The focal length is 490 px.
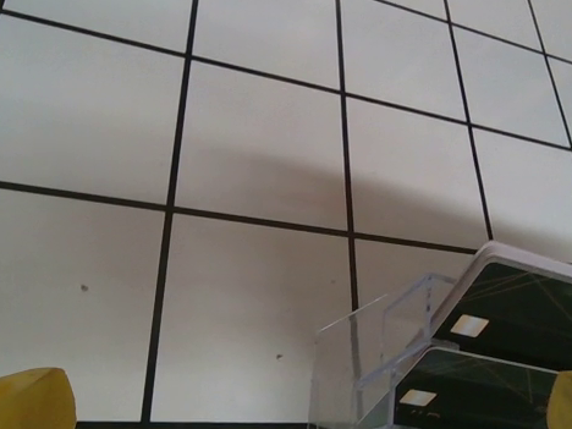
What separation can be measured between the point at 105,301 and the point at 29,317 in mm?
30

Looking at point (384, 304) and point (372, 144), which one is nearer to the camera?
point (384, 304)

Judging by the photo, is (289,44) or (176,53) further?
(289,44)

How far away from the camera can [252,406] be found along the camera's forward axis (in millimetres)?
217

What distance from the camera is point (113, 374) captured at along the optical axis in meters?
0.205

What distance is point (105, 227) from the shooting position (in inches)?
9.03

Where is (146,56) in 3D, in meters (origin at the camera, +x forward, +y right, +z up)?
(0.277, -0.079, 0.089)

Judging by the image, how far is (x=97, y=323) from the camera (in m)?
0.211

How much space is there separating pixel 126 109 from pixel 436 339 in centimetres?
19.3

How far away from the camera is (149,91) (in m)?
0.268

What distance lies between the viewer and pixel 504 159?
1.116 ft

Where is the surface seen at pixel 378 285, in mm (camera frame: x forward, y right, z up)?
(263, 51, -39)

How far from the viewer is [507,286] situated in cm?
15.1

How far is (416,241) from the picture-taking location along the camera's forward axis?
284 mm

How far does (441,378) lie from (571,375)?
79 millimetres

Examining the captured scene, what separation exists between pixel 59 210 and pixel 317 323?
0.134m

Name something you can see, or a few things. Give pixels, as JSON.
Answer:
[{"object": "clear plastic rack", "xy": [374, 350]}]

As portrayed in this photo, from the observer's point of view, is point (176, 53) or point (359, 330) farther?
point (176, 53)
